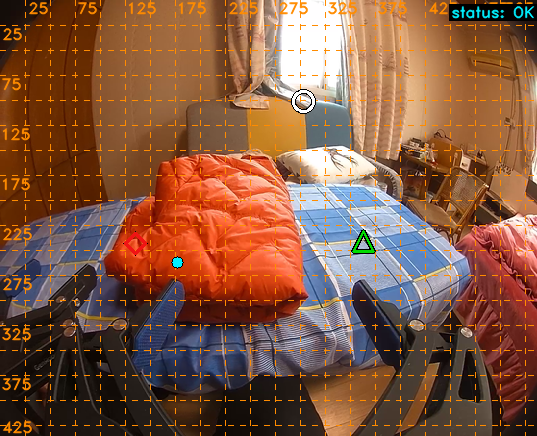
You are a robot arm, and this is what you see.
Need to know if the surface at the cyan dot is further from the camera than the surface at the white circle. No.
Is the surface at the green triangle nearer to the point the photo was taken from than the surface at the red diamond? No.
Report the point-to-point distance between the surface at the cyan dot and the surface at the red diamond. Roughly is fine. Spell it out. Seven centimetres.
